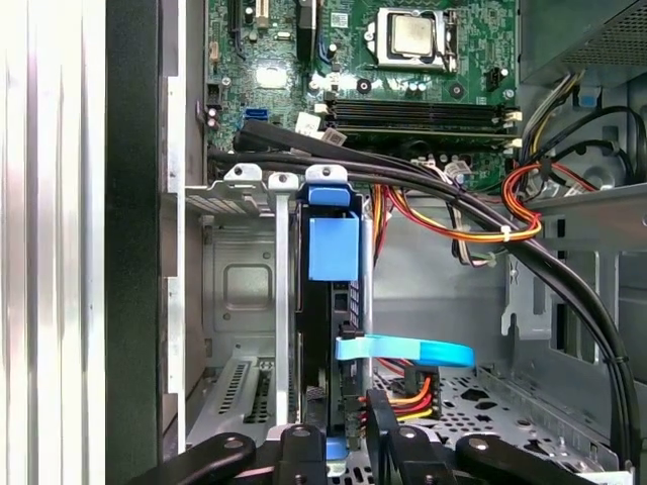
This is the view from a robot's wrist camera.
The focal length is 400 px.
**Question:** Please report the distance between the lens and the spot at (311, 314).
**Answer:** 6.7 in

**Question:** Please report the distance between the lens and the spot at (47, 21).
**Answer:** 12.0 in

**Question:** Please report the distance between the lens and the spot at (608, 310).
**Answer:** 8.2 in

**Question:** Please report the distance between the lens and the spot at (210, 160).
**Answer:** 11.2 in

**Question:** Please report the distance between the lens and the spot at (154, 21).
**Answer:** 5.7 in

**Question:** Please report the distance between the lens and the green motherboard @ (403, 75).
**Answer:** 12.4 in

